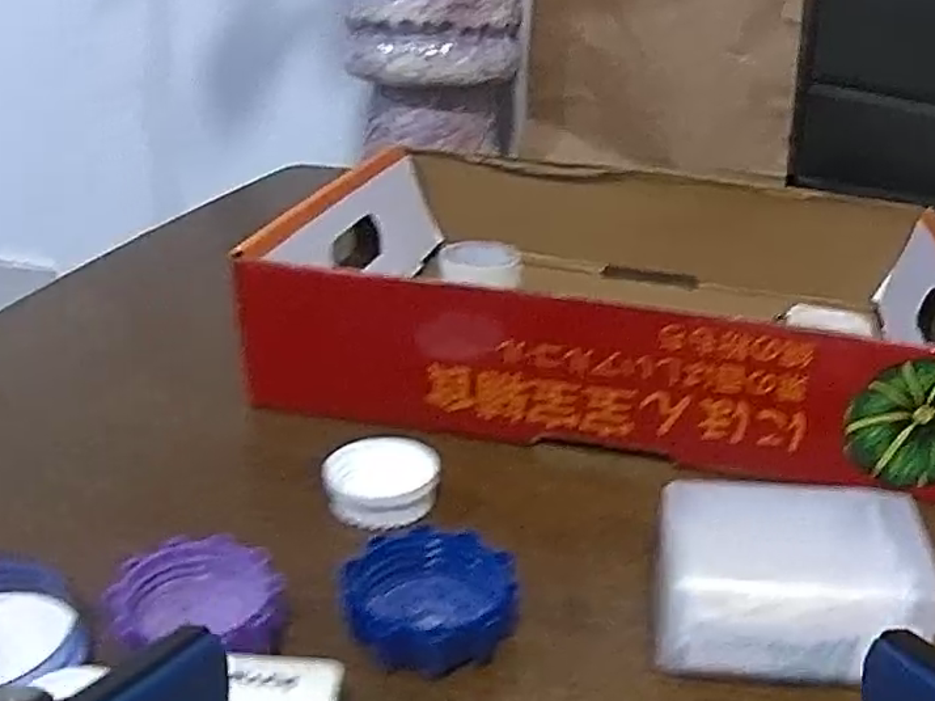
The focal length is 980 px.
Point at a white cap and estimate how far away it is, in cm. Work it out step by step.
Location: (383, 480)
Endpoints: (321, 485), (439, 485)
Span in the image = 439 - 321 = 118 px
True span: about 4.2 cm
Depth = focal length * true span / span in the image = 980 * 4.2 / 118 = 34.9 cm
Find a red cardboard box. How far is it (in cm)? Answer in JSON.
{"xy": [623, 392], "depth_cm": 38.0}
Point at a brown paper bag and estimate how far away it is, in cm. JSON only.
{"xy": [663, 25], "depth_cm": 64.3}
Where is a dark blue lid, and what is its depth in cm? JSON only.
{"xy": [428, 598], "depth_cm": 28.5}
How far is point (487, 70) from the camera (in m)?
0.664
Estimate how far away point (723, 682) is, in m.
0.283
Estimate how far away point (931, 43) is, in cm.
55.8
